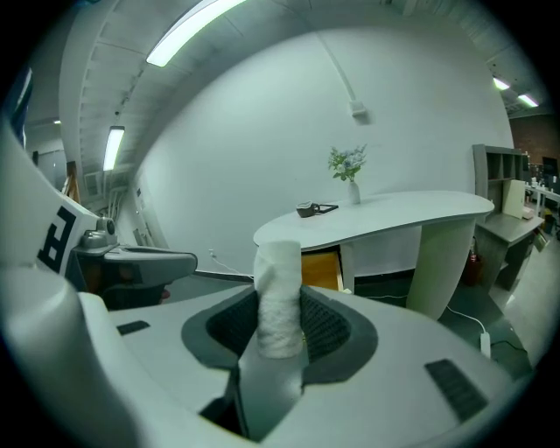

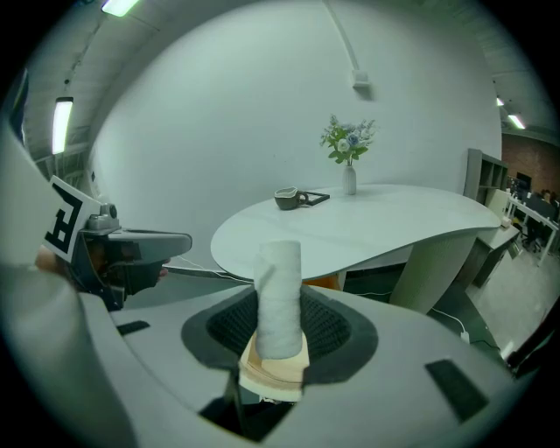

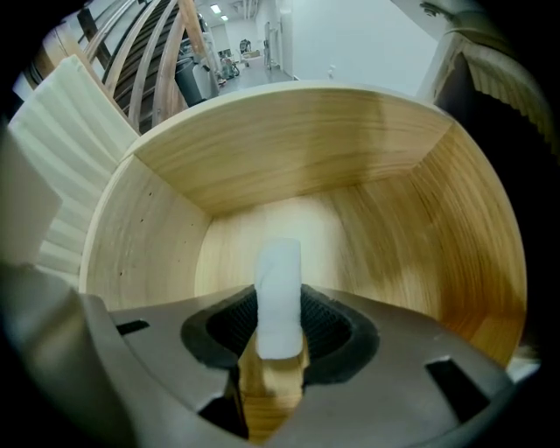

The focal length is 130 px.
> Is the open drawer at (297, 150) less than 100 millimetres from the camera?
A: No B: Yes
B
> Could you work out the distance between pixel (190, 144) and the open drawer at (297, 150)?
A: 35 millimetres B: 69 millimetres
B
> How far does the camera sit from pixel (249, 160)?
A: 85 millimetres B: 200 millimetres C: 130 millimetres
A
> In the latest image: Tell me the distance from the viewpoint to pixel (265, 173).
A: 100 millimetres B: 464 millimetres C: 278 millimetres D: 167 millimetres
A
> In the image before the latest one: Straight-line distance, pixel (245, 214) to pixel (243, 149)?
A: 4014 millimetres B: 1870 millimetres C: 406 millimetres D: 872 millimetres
C
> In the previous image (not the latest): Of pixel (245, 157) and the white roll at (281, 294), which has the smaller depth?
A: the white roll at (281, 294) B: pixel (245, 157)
A
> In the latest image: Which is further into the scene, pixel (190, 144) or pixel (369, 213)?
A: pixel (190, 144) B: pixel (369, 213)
B
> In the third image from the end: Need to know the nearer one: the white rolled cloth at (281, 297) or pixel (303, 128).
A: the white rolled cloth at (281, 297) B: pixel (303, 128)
A
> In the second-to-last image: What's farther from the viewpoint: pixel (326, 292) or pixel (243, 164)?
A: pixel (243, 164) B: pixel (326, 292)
A
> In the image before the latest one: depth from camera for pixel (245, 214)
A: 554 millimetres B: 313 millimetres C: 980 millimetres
A
